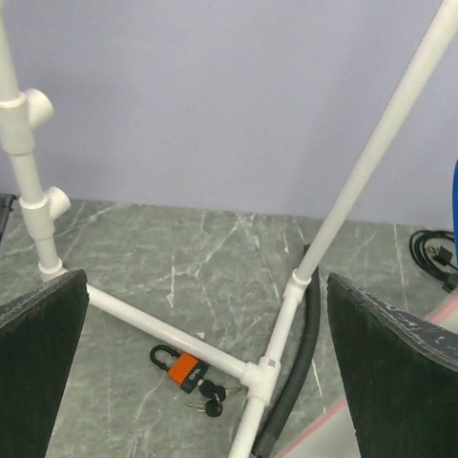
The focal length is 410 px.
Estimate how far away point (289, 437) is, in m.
0.578
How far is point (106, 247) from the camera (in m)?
0.719
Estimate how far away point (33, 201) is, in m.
0.507
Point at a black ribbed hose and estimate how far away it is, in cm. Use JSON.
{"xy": [270, 431], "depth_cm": 55.7}
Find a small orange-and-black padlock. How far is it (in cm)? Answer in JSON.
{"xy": [186, 371], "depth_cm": 58.5}
